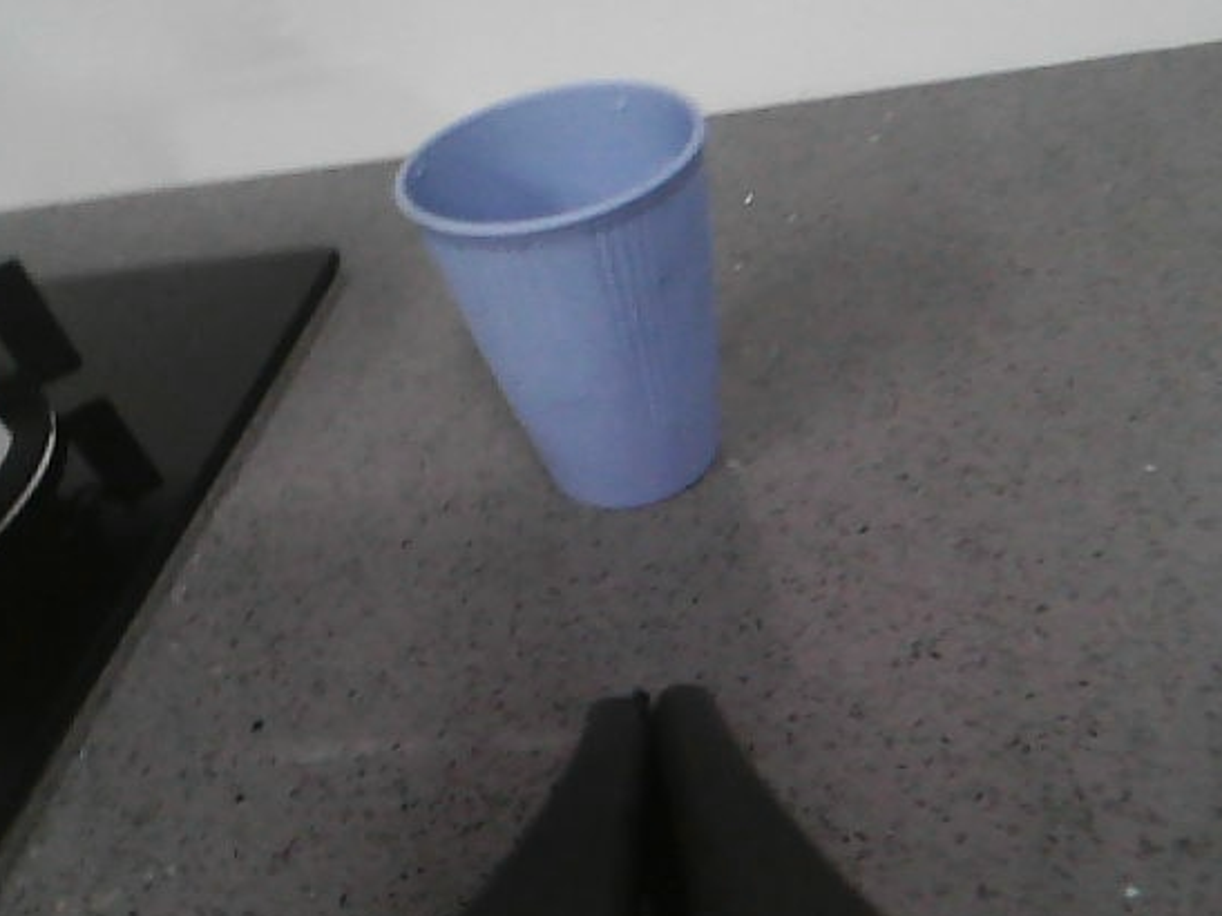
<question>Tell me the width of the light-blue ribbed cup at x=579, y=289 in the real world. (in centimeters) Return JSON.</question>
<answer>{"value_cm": 7.0}</answer>
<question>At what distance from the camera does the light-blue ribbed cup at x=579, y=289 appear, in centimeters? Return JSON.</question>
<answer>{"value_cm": 27.3}</answer>
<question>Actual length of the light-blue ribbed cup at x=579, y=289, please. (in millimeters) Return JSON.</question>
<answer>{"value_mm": 120}</answer>
